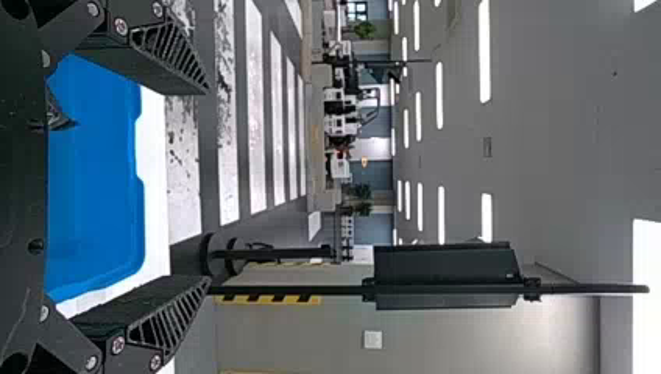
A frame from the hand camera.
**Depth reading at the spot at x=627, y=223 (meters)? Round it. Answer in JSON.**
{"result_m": 2.0}

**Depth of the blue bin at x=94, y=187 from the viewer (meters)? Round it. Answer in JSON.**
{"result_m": 0.4}

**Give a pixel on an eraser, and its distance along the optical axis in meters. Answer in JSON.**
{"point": null, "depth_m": null}

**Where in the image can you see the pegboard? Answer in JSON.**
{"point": null}

